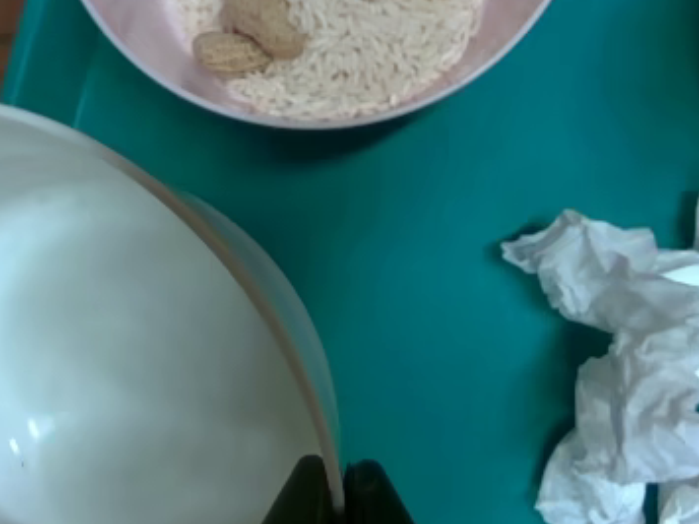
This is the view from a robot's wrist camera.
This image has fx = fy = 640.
Depth reading at pixel x=530, y=497?

around 0.180 metres

Depth reading at pixel x=381, y=359?

around 0.182 metres

Depth reading at pixel x=556, y=95?

around 0.184 metres

Depth reading at pixel x=633, y=69?

around 0.184 metres

Depth reading at pixel x=176, y=306?

around 0.123 metres

Depth reading at pixel x=16, y=201?

around 0.117 metres

How much distance separates the camera from pixel x=170, y=379?

around 0.127 metres

